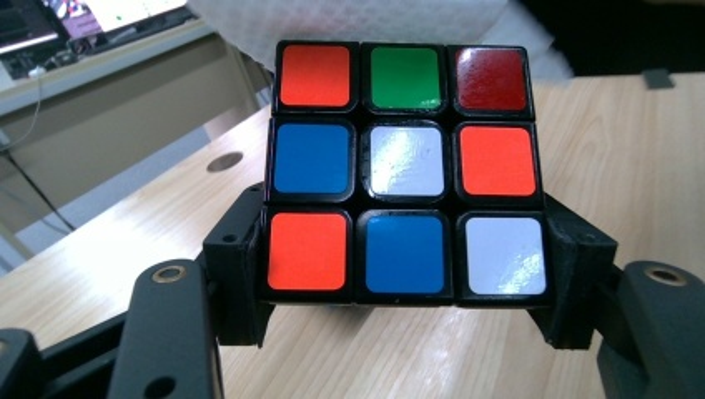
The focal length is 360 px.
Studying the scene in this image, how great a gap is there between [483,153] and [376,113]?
0.027m

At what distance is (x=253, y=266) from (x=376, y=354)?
14.7 cm

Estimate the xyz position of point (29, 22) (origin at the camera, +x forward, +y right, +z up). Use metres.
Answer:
(1.474, -1.324, 0.727)

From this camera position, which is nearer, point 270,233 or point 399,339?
point 270,233

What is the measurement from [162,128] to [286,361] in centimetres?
160.9

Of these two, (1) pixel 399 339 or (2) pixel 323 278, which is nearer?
(2) pixel 323 278

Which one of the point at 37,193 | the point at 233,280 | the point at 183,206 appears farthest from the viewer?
the point at 37,193

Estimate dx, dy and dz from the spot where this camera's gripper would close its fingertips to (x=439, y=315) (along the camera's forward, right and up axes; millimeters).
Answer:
(99, 41, -66)

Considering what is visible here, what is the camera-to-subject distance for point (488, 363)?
0.181m

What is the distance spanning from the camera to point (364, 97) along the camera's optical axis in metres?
0.087

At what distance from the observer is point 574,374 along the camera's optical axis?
167 millimetres

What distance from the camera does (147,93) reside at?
148.2 centimetres

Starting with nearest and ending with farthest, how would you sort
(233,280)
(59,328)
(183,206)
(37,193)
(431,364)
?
(233,280)
(431,364)
(59,328)
(183,206)
(37,193)

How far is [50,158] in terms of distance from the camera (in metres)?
1.248

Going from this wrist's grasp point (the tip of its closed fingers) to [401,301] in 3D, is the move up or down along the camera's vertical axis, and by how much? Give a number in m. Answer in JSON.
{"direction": "down", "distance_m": 0.019}

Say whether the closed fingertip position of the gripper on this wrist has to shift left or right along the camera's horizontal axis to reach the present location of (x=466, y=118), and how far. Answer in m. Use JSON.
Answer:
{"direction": "right", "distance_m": 0.018}

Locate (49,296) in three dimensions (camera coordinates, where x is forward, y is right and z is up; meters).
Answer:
(0.319, -0.270, -0.087)

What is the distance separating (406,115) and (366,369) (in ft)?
0.510

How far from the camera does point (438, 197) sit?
0.082 meters

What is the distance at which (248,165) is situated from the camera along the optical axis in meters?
0.439

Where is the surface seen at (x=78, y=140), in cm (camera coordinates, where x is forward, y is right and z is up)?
(130.9, -99.9, 21.6)

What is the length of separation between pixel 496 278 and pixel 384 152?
0.037 meters

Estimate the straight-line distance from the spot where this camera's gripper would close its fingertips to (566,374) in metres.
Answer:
0.134

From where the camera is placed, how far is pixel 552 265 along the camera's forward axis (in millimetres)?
76

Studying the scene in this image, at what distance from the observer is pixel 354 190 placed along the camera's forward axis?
0.083 metres

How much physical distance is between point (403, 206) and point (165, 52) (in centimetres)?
175.4

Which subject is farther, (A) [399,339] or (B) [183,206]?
(B) [183,206]
